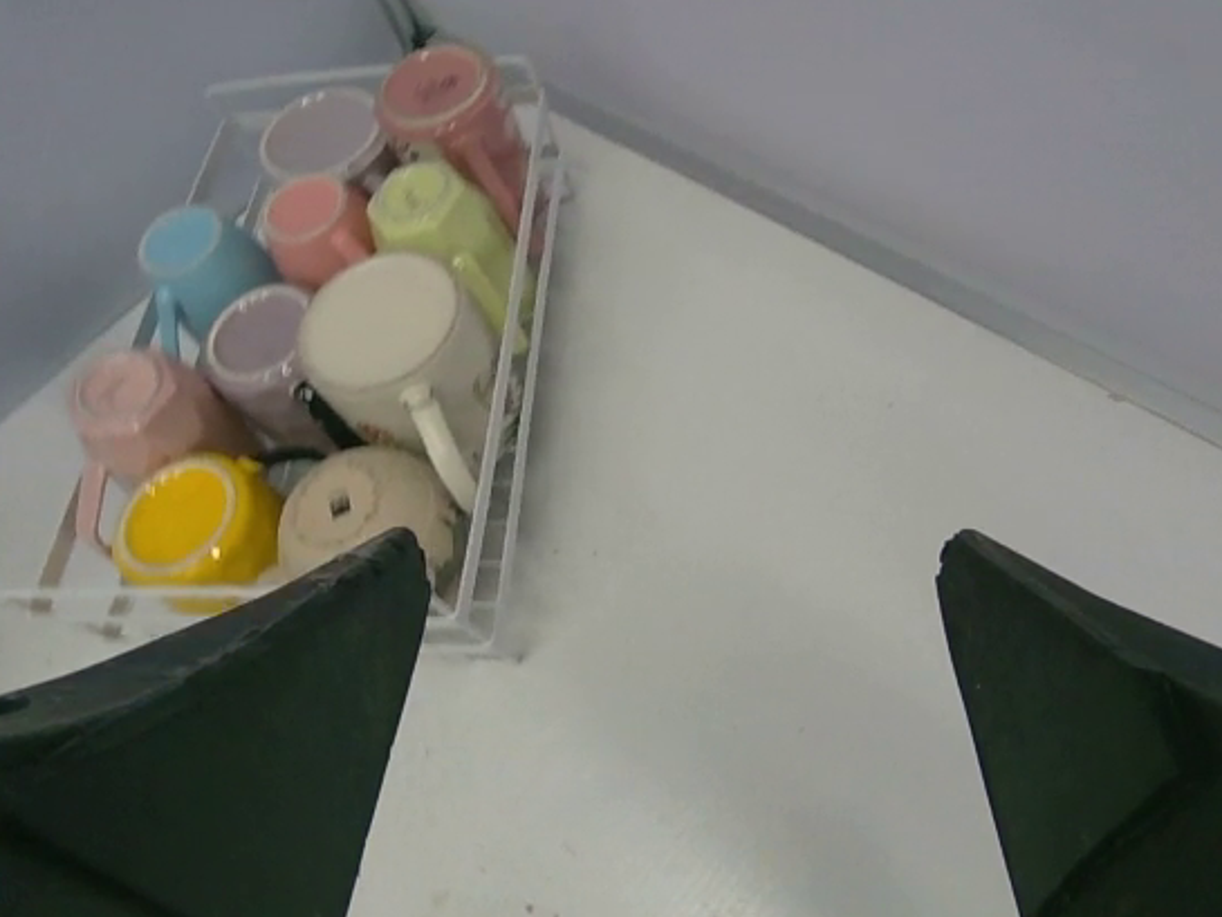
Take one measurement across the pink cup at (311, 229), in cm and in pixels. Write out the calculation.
Actual span: about 6.7 cm
Opposite edges: (269, 251), (366, 203)
Span in the image = sqrt((366 - 269)^2 + (251 - 203)^2) = 108 px
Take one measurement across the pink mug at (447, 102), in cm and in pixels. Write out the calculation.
Actual span: about 10.5 cm
Opposite edges: (399, 64), (525, 165)
Span in the image = sqrt((525 - 399)^2 + (165 - 64)^2) = 161 px
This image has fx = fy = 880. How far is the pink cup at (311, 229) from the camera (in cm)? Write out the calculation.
Depth = focal length * actual span / span in the image = 880 * 6.7 / 108 = 54.6 cm
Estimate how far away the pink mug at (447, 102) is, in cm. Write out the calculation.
Depth = focal length * actual span / span in the image = 880 * 10.5 / 161 = 57.4 cm
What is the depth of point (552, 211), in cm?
67.2
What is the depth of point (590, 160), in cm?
75.2
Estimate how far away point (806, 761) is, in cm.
49.5
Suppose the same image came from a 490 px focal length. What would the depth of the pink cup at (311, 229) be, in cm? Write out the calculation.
Depth = focal length * actual span / span in the image = 490 * 6.7 / 108 = 30.4 cm
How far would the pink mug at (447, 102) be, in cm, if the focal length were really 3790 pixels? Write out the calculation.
Depth = focal length * actual span / span in the image = 3790 * 10.5 / 161 = 247.2 cm
